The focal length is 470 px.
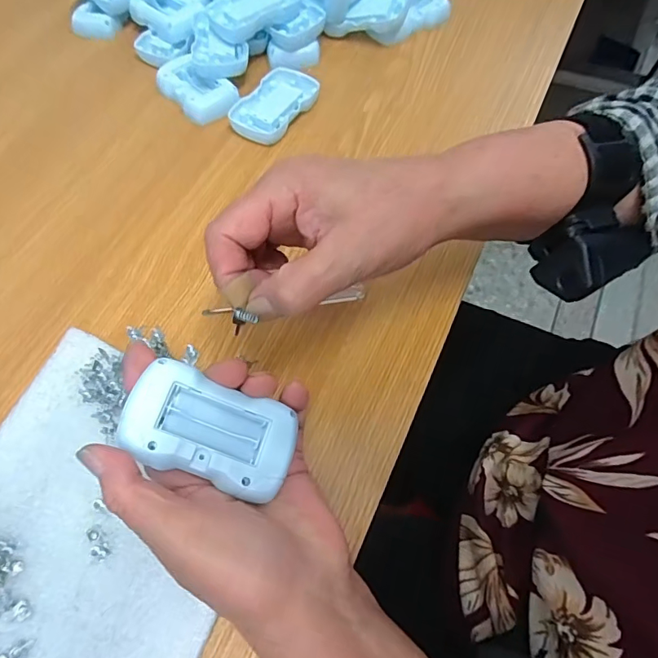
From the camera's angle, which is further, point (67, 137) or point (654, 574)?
point (67, 137)

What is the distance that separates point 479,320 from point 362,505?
0.313 m

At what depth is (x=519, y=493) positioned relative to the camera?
13.28 inches

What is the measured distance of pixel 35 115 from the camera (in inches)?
19.12

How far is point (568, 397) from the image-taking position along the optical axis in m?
0.385

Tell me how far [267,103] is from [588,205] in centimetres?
30.6

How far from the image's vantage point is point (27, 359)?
0.327 m

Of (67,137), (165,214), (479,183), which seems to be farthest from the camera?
(67,137)

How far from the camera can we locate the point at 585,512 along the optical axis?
27.4 cm

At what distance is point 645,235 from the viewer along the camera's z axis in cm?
30.9

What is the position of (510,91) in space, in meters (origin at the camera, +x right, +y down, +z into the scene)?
(0.173, -0.231, 0.519)

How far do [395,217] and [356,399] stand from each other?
0.453ft

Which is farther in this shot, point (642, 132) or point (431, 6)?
point (431, 6)

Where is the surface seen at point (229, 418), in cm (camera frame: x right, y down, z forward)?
(-5.3, 4.7, 23.6)

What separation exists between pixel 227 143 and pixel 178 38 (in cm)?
15.1

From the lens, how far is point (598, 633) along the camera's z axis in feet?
0.764

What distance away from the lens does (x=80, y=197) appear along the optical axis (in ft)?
1.380

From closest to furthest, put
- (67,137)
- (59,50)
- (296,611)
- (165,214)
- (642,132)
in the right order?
1. (296,611)
2. (642,132)
3. (165,214)
4. (67,137)
5. (59,50)

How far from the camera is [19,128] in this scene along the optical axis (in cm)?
47.4

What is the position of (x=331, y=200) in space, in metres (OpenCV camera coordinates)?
(-0.001, -0.059, 0.228)

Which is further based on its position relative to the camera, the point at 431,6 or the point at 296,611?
the point at 431,6

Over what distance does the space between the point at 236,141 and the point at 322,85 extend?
0.347 ft

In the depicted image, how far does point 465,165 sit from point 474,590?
0.872 ft
